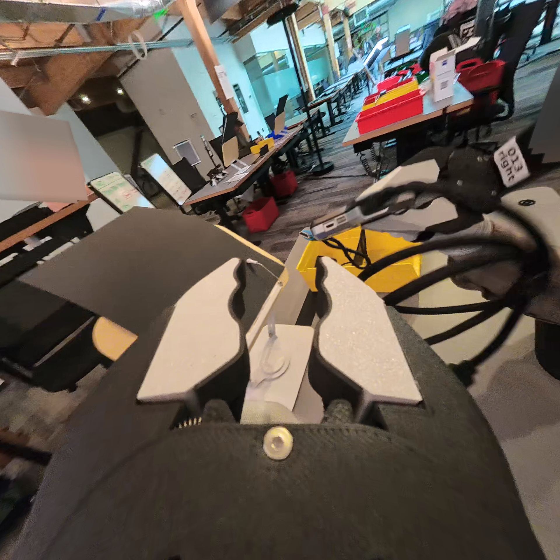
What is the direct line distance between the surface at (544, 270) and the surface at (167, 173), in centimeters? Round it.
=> Roughly 186 cm.
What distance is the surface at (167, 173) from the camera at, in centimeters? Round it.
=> It's 161 cm away.
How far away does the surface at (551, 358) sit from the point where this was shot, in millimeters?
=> Close to 366 mm.
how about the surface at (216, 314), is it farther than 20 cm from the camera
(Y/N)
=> N.
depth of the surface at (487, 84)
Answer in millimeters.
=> Maybe 1799 mm.
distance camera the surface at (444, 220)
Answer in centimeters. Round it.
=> That's 24 cm.
